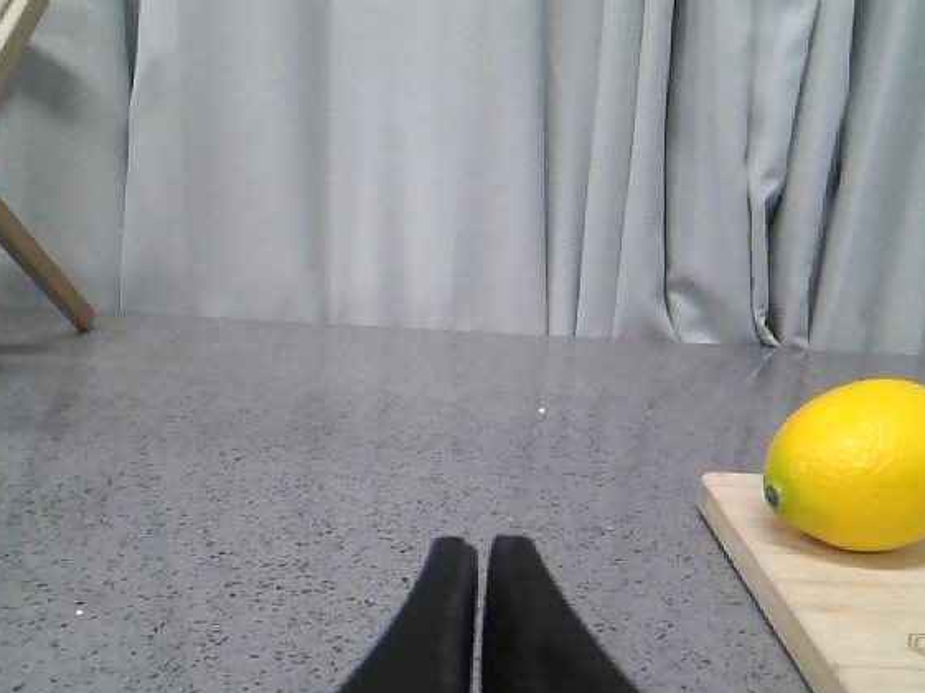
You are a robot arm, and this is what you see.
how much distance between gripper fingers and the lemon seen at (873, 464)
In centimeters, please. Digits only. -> 23.7
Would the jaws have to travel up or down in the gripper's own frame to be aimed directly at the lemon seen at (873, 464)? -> down
